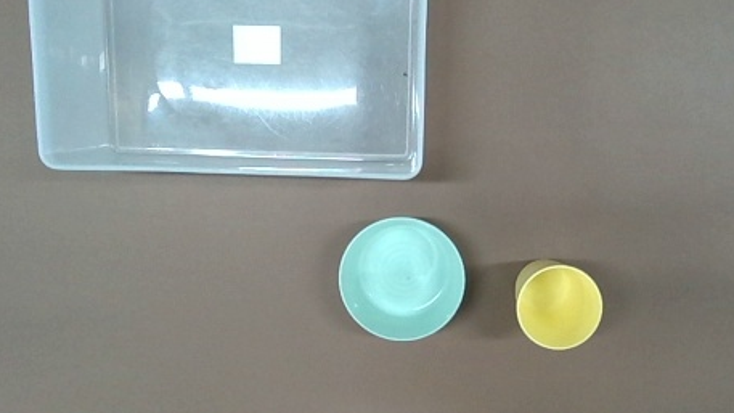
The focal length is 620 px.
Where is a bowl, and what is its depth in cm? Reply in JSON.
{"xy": [402, 280], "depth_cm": 63.0}
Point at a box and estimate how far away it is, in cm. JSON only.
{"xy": [71, 23], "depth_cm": 54.1}
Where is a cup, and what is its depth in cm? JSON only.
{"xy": [559, 306], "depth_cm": 60.6}
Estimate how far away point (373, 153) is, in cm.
61.3
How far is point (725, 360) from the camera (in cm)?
64.4
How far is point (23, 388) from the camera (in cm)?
64.6
